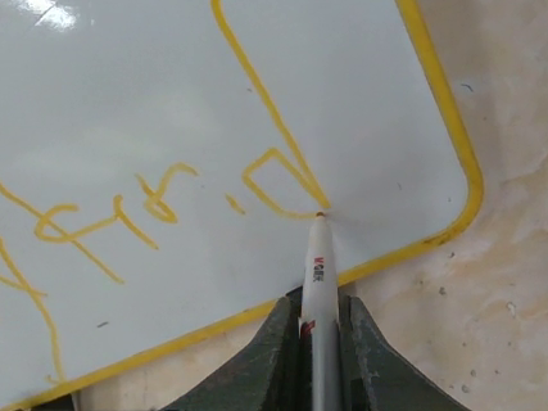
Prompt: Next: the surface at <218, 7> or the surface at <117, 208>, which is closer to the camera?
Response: The surface at <218, 7> is nearer the lens.

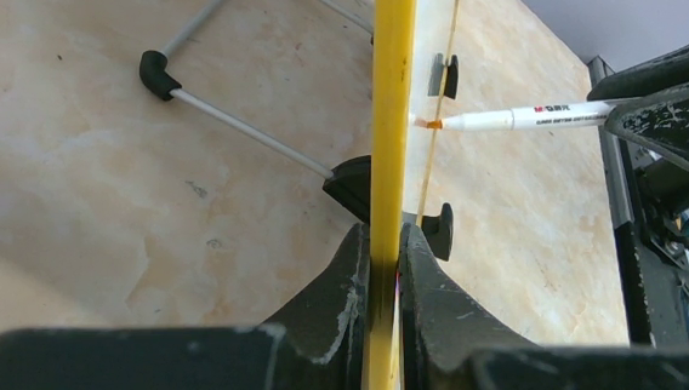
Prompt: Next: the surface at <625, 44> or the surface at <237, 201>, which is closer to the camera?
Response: The surface at <237, 201> is nearer the lens.

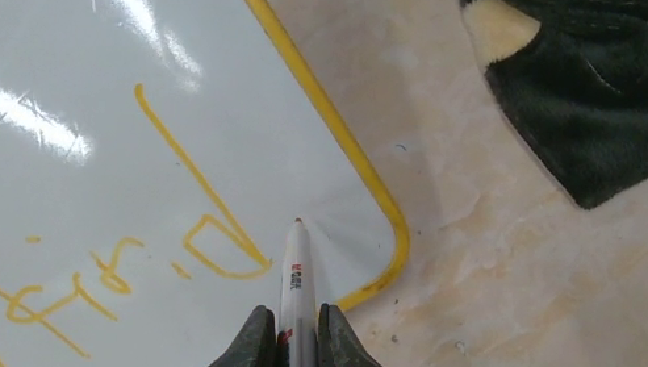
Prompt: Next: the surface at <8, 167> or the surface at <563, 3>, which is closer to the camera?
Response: The surface at <8, 167> is nearer the lens.

